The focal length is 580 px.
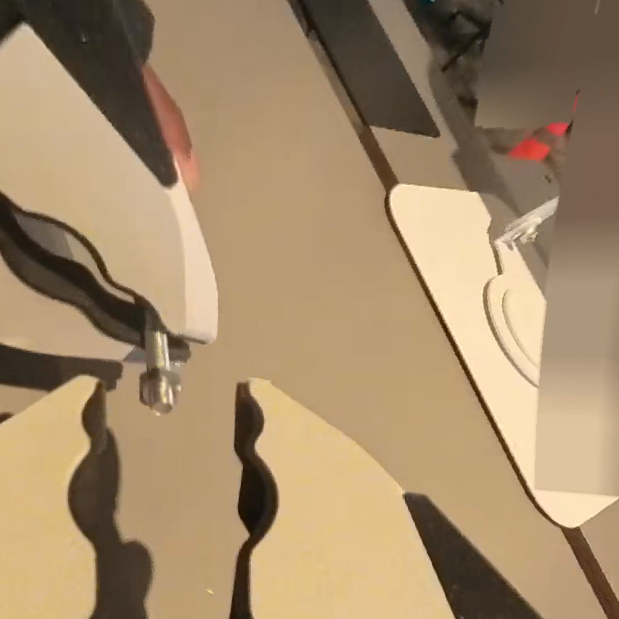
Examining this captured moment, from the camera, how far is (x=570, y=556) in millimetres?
335

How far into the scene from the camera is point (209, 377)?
0.748ft

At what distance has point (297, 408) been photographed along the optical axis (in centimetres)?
11.2

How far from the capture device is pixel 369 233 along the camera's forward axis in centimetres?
36.7

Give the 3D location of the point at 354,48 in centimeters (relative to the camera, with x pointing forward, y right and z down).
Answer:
(48.0, 2.3, -17.9)

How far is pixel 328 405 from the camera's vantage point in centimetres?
26.7

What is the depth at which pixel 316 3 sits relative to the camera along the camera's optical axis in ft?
1.562

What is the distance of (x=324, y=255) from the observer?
32.4 cm

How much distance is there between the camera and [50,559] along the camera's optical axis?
0.067 meters

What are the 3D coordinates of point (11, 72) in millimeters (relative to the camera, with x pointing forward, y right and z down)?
(104, -53, -41)

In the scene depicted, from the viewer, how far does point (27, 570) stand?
0.065 metres
